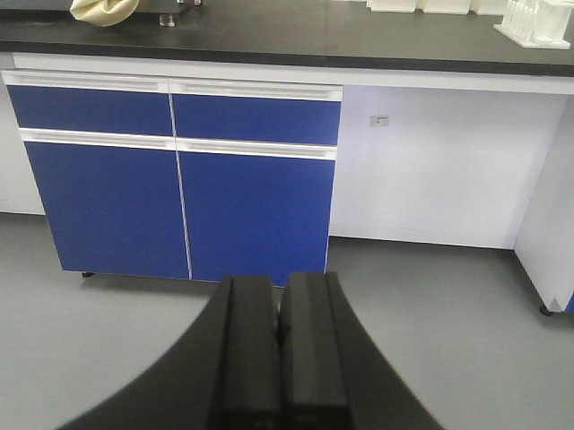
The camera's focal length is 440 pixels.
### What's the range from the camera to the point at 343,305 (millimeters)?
97 mm.

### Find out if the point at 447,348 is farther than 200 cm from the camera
No.

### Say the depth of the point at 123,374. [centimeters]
110.8 cm.

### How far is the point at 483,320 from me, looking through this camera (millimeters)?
1275 mm.

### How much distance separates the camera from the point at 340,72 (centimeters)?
92.8 cm.

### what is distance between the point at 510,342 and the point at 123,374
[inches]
40.3 in.

